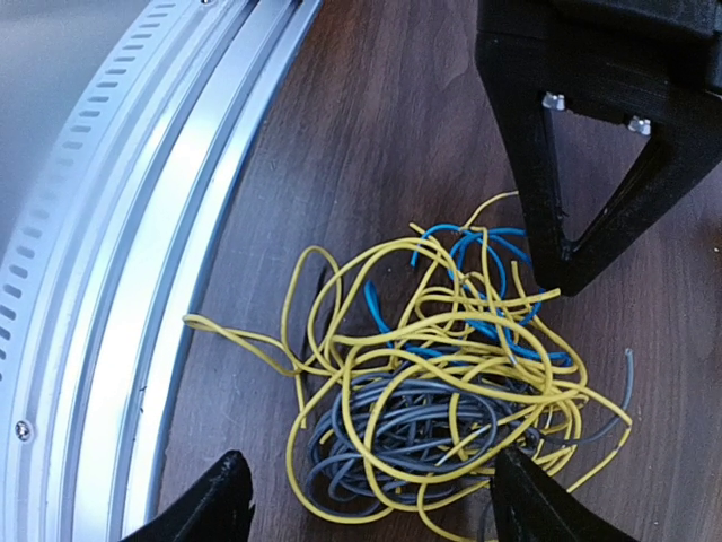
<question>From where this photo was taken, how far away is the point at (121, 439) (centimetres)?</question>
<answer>around 13 centimetres</answer>
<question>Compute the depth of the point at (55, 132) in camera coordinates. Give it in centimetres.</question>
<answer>around 17 centimetres</answer>
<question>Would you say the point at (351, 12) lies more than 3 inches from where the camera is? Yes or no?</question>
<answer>yes</answer>
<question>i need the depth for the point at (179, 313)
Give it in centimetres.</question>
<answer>around 15 centimetres</answer>
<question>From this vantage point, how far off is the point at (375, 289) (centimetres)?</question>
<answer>around 16 centimetres</answer>
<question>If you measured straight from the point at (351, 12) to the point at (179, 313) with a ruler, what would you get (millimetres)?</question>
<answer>around 201 millimetres</answer>
